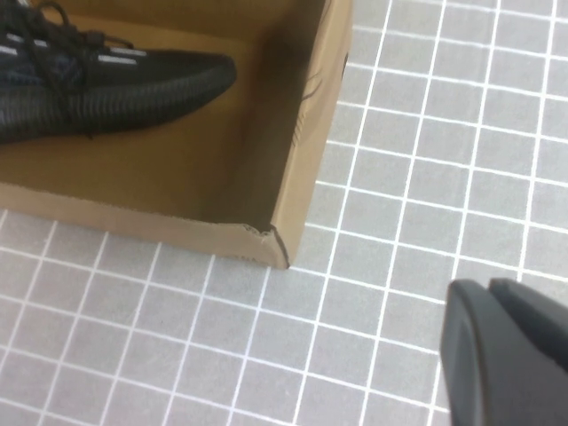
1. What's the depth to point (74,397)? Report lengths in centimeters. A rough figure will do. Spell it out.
Forty-two centimetres.
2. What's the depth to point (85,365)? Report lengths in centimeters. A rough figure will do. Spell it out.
Forty-three centimetres.
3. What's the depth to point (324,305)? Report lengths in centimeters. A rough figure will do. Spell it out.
Forty-three centimetres.
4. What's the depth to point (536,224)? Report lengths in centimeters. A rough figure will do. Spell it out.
Forty-three centimetres.
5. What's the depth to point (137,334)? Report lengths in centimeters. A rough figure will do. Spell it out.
Forty-four centimetres.
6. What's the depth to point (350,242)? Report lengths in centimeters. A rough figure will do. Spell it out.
Forty-four centimetres.
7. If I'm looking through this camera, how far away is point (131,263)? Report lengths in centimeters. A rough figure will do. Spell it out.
Forty-five centimetres.
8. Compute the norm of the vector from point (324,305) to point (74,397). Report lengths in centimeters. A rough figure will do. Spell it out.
Twenty-one centimetres.
